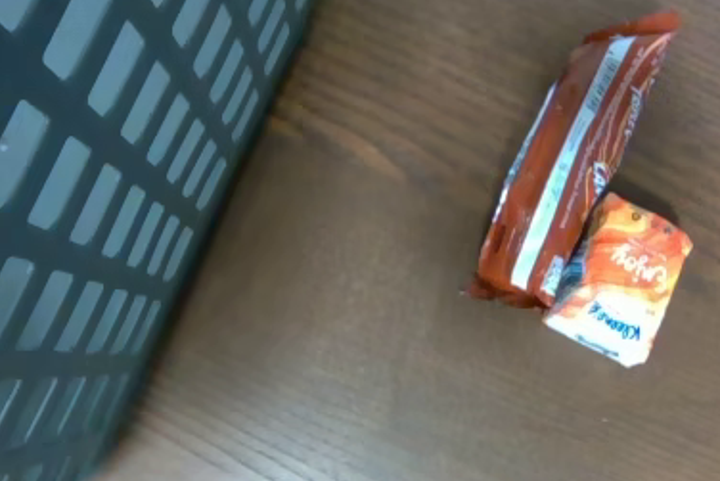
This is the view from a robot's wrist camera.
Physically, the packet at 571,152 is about 16.5 centimeters in length.
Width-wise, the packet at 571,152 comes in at 4.7 centimeters.
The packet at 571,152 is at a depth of 31.1 centimeters.
